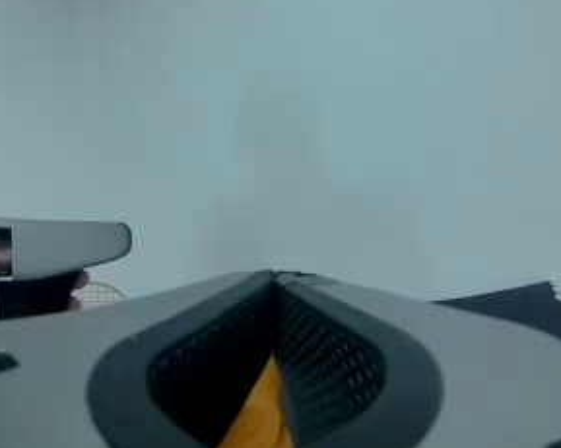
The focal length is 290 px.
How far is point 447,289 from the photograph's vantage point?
0.714 meters

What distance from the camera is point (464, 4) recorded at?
0.517 meters

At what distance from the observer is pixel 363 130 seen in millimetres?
707

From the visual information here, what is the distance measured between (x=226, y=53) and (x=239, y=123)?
0.800 ft

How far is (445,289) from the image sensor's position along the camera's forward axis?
0.716 m

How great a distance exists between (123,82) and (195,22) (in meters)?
0.431

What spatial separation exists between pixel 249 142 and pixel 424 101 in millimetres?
502

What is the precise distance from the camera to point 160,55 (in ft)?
3.037

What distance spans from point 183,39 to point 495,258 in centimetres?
117.4

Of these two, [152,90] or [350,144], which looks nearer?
[350,144]

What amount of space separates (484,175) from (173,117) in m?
0.965

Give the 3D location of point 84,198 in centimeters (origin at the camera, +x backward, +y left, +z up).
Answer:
(-120.4, 89.1, 6.8)

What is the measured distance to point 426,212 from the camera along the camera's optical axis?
2.274ft

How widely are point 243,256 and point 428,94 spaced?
702 millimetres

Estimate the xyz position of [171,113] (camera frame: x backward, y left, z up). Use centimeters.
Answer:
(-94.8, 39.2, 37.7)

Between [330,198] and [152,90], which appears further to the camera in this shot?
[152,90]

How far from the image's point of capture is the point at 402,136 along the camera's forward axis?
2.205ft

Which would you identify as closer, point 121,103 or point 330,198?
point 330,198

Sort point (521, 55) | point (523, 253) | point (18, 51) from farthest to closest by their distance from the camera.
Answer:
point (18, 51)
point (523, 253)
point (521, 55)

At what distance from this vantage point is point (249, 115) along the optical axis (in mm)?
829

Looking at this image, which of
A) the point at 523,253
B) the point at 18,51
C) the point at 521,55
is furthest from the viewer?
the point at 18,51

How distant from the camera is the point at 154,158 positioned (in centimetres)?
102.0

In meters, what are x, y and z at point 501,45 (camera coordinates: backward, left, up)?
(-0.514, -0.545, 0.384)
